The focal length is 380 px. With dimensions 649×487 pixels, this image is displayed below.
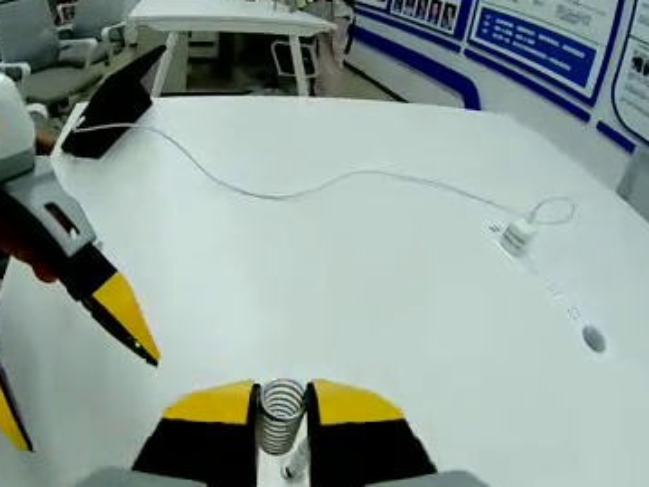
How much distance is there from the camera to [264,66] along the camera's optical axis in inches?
100.65

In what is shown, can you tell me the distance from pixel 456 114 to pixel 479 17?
2.051 meters

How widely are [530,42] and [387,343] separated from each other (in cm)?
247.3

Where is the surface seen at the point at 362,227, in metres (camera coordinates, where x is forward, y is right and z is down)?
(0.444, 0.044, -0.019)

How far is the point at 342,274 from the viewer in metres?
0.378

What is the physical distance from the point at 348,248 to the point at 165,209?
0.679 feet

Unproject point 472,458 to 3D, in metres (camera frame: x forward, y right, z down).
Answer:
(0.244, 0.116, 0.166)

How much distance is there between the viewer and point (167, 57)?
1.628 metres

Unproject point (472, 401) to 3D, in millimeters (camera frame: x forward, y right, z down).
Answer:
(286, 126, 133)

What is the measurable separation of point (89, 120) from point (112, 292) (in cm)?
37.8

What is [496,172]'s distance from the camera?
0.657 meters

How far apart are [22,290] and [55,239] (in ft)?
0.585

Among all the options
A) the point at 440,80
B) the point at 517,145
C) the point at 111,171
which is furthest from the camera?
the point at 440,80

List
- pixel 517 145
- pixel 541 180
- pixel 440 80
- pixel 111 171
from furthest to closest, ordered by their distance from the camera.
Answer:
pixel 440 80 > pixel 517 145 > pixel 541 180 > pixel 111 171

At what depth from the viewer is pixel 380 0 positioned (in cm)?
332.6

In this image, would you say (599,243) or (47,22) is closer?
(599,243)

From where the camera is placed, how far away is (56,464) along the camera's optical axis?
17.2cm

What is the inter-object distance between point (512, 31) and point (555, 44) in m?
0.374

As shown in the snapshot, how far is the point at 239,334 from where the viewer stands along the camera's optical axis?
29.8cm

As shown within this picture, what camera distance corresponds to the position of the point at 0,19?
1206 millimetres

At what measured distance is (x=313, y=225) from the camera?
1.411ft

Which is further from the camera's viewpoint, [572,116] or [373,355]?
[572,116]
